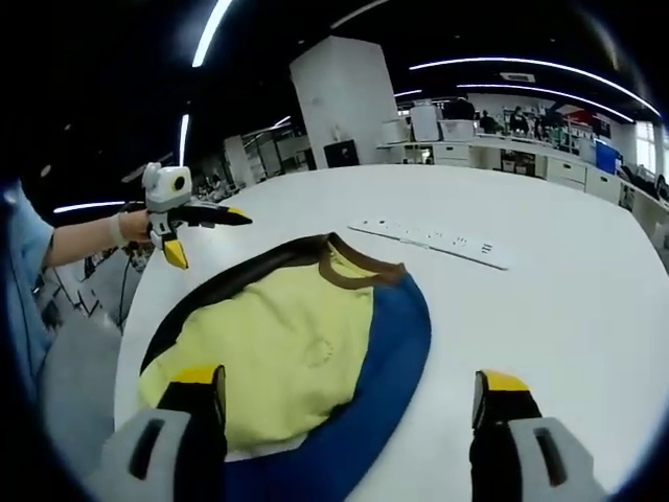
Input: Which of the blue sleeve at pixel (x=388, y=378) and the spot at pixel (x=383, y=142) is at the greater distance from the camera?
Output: spot at pixel (x=383, y=142)
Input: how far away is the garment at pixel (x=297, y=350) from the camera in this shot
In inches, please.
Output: 8.0
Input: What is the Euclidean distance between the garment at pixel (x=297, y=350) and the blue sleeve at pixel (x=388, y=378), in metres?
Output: 0.096
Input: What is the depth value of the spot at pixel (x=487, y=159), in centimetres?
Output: 204.1
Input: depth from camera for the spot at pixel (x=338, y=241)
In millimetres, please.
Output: 331
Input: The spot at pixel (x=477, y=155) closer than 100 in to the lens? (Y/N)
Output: Y.
